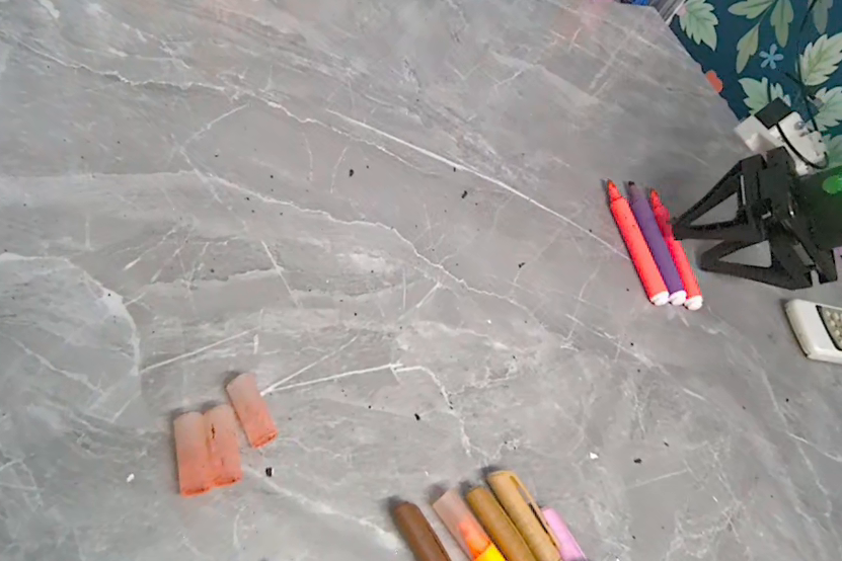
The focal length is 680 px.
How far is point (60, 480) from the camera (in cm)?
32.4
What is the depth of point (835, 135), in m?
0.807
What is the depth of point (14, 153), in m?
0.412
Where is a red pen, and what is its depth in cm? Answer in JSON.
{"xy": [664, 219], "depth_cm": 63.1}
